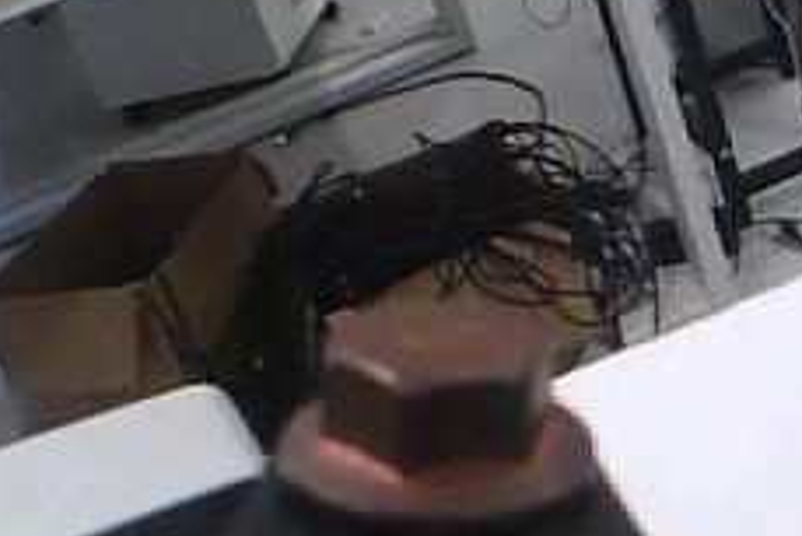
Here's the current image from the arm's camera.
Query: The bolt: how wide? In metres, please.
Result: 0.014
